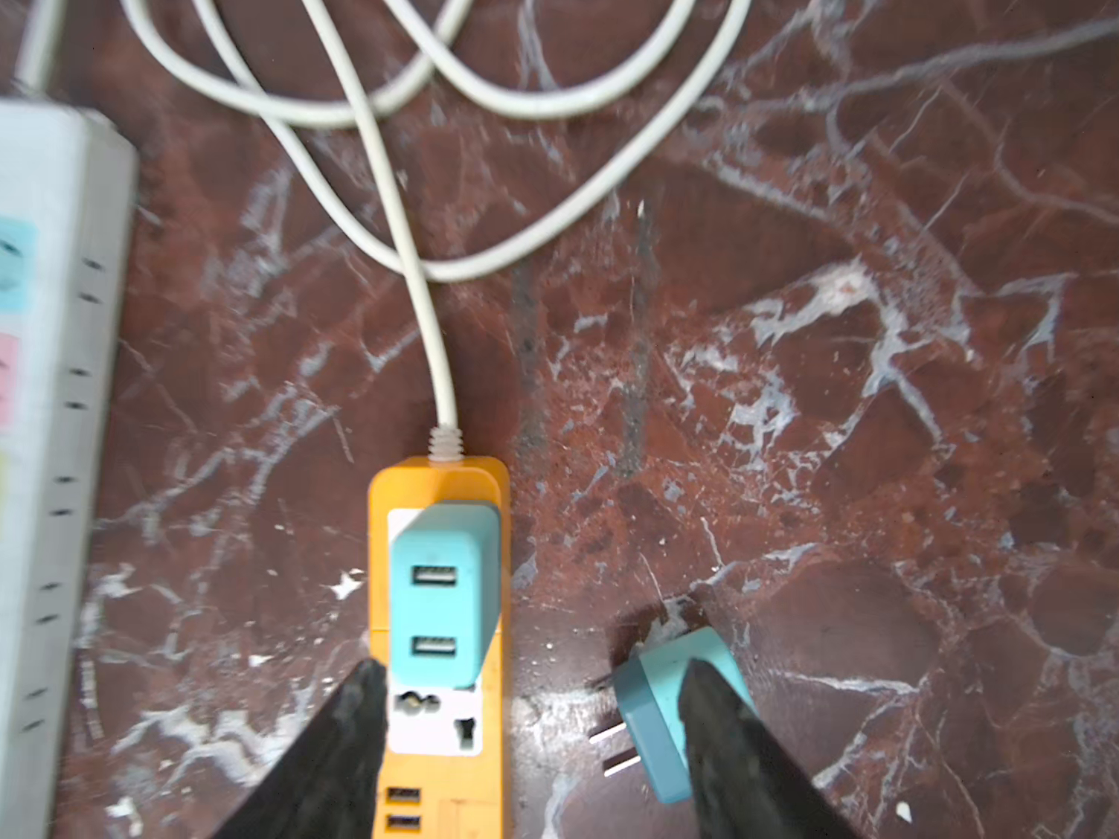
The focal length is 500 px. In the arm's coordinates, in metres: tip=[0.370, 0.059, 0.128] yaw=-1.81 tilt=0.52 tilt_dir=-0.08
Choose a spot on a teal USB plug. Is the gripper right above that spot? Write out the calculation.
Teal USB plug: at (443, 555)
Where the gripper would land: (546, 536)
Offset right in the image ≈ -0.025 m
Offset up in the image ≈ 0.011 m (as if seen from straight overhead; perspective puts the point's pixel below the landing spot)
Image right, in the arm's axes = (cos(yaw), sin(yaw)) = (cos(-1.81), sin(-1.81)) = (-0.237, -0.972)
Image up, in the arm's axes = (-sin(yaw), cos(yaw)) = (0.972, -0.237)
Move = offset right * image right + offset up * image up = -0.025 * (-0.237, -0.972) + 0.011 * (0.972, -0.237) = (0.017, 0.022) m
Target = tip + move = (0.370, 0.059) + (0.017, 0.022) = (0.387, 0.081) m
Distance to move = sqrt(0.017^2 + 0.022^2) = 0.028 m
Lined up (within 0.02 m)? 0.028 >= 0.02, so no
